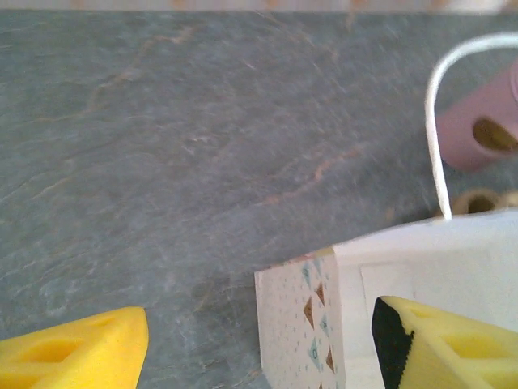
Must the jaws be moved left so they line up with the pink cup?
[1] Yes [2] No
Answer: [2]
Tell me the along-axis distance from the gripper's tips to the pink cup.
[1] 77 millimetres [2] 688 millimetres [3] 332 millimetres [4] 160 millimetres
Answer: [3]
